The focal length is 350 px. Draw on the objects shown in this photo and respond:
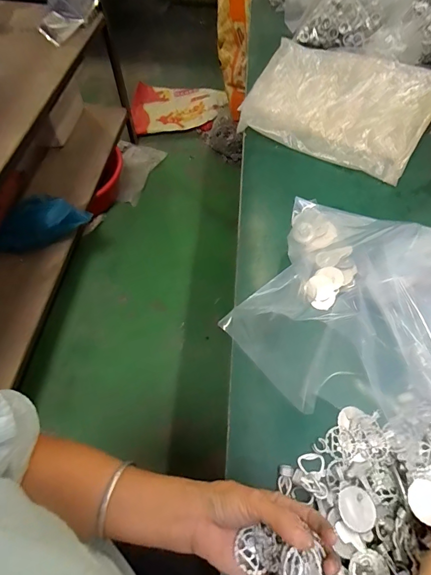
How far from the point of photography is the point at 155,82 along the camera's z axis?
5.795 ft

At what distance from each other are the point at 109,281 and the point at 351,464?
107.0 centimetres

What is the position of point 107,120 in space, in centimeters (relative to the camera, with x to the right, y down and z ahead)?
(-45.7, -71.0, 145.0)

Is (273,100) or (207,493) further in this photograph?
(273,100)

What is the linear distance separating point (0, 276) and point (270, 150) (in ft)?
2.927

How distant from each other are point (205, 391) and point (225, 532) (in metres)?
0.779

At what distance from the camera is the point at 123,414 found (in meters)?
1.084

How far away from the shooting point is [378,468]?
38.5 centimetres

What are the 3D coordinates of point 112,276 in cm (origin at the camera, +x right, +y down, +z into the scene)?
(-37.7, -4.3, 129.9)

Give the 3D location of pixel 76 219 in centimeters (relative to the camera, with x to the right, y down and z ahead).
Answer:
(-42.2, -20.8, 106.4)

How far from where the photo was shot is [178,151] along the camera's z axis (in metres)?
1.627

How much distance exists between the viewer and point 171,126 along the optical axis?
5.482ft

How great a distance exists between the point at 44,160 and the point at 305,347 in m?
1.212

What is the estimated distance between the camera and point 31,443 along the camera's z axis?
14.10 inches

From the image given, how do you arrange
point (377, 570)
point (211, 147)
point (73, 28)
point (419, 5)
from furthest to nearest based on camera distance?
point (211, 147)
point (73, 28)
point (419, 5)
point (377, 570)

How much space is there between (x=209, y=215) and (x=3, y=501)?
4.072 feet

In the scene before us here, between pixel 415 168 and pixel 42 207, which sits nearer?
pixel 415 168

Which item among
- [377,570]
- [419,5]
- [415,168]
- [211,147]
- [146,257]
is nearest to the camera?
[377,570]

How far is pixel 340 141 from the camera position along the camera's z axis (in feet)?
2.095

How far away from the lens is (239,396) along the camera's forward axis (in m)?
0.435

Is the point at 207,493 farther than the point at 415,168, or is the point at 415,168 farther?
the point at 415,168

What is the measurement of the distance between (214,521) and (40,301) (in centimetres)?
96.0

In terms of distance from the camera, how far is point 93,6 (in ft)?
3.273
